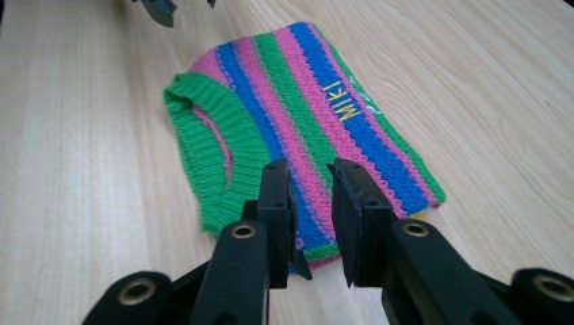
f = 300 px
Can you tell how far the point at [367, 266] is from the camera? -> around 7.7 cm
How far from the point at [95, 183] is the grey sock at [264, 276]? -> I can't answer that: there isn't a grey sock in the photo.
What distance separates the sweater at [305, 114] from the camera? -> around 19.1 cm
